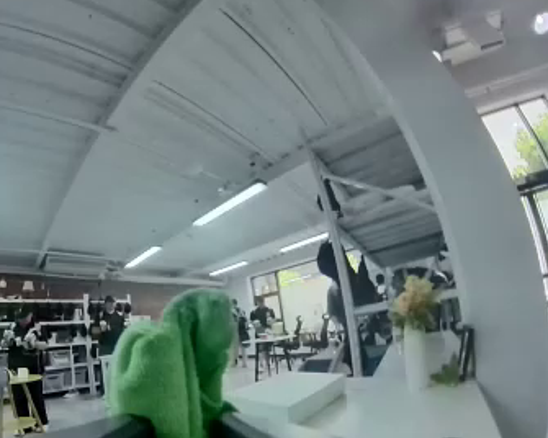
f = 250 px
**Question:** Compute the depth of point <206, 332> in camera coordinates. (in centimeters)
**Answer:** 10

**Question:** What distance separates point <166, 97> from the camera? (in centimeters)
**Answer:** 200

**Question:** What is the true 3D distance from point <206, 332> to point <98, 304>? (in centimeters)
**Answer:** 514

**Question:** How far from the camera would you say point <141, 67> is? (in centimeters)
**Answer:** 152

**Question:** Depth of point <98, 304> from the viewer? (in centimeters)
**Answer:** 372

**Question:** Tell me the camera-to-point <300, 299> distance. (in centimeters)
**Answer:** 546

